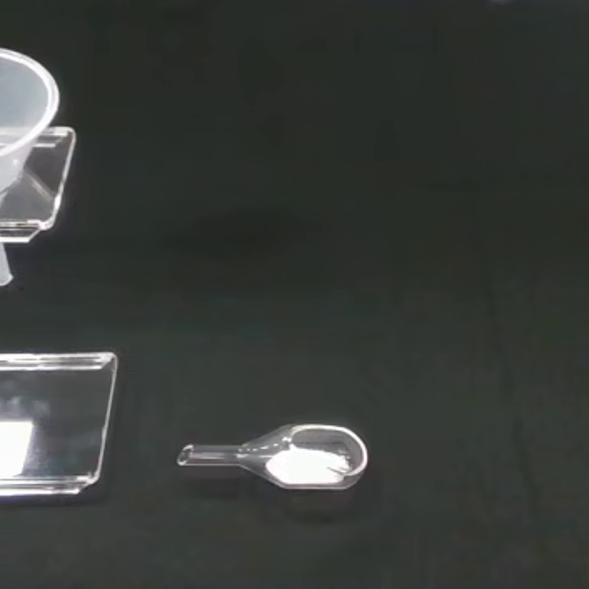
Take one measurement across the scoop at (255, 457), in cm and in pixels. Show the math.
Physical size: about 10.7 cm
Edges: (179, 457), (366, 457)
Size in pixels = 366 - 179 = 187 px
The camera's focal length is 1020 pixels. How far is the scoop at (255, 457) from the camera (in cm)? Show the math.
Distance from the camera = focal length * physical size / size in pixels = 1020 * 10.7 / 187 = 58.4 cm
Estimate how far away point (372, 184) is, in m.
0.784
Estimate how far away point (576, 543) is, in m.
0.558
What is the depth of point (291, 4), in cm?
98.7
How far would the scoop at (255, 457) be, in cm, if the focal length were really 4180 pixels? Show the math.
Distance from the camera = focal length * physical size / size in pixels = 4180 * 10.7 / 187 = 239.2 cm
